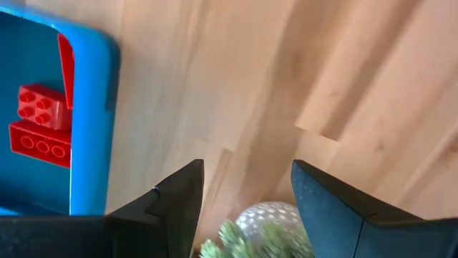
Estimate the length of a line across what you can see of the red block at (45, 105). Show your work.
True size ≈ 3.6 cm
Edge pixels: (39, 125), (51, 89)
Size in pixels = √((51 − 39)² + (125 − 89)²) = 38 px
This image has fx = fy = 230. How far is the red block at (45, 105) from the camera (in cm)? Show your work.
Distance from the camera = focal length × true size ÷ size in pixels = 230 × 3.6 ÷ 38 = 21.8 cm
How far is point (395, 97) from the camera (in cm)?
19.9
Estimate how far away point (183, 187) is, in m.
0.07
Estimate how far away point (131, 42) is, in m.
0.21
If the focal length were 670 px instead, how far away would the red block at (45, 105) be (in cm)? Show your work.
Distance from the camera = focal length × true size ÷ size in pixels = 670 × 3.6 ÷ 38 = 63.5 cm
